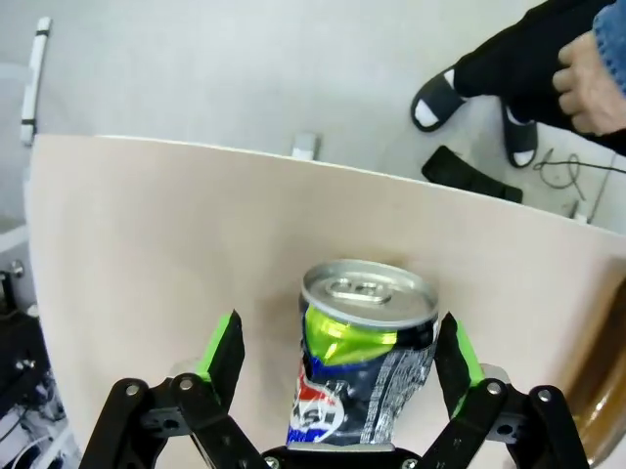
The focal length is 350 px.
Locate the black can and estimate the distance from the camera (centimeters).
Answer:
(361, 362), 11.0 centimeters

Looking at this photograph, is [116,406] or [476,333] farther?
[476,333]

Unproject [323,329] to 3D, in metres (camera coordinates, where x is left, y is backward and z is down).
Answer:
(-0.003, -0.111, 0.029)

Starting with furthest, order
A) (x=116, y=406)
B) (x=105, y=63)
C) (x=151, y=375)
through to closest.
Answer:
(x=105, y=63) → (x=151, y=375) → (x=116, y=406)

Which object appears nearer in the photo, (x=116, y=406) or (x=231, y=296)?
(x=116, y=406)

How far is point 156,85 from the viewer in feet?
3.128

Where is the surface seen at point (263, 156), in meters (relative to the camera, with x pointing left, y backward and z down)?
(0.020, -0.142, -0.034)

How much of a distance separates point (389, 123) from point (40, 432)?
2.075 meters

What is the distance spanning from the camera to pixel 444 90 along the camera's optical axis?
86.8 cm

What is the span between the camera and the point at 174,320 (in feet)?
0.535

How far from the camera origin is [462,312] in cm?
15.5

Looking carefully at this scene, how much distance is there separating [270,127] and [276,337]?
0.905 metres

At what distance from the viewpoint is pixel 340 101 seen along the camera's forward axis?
3.135ft

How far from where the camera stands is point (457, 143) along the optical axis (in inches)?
38.34

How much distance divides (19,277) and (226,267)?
157.5 cm

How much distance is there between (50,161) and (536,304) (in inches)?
10.22

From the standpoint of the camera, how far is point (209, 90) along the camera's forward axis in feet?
3.134

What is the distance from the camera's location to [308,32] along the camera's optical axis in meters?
0.902
